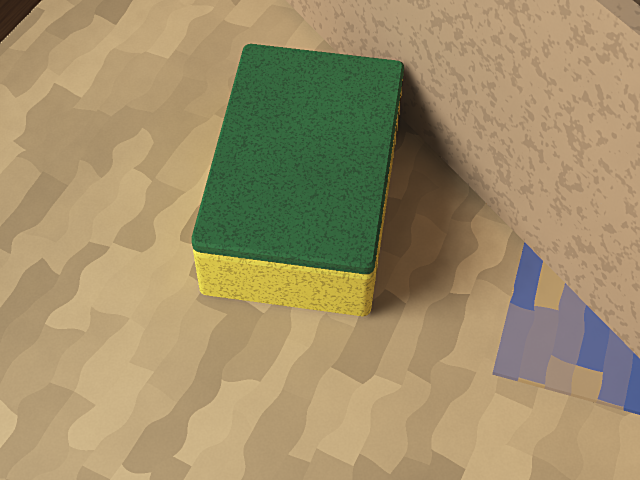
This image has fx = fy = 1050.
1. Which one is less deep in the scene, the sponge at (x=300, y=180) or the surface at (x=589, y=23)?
Closer: the surface at (x=589, y=23)
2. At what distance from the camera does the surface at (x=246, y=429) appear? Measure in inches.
Approximately 13.9 inches.
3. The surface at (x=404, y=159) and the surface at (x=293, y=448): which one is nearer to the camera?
the surface at (x=293, y=448)
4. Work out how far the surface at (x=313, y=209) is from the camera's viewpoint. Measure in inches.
That's 14.2 inches.
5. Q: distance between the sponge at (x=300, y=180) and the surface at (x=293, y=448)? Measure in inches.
Around 3.6 inches, point to point.
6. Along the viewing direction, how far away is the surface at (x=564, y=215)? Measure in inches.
14.3 inches or so.
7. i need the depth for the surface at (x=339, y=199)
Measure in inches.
I'd estimate 14.3 inches.
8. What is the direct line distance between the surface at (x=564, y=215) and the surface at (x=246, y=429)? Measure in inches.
It comes to 5.2 inches.
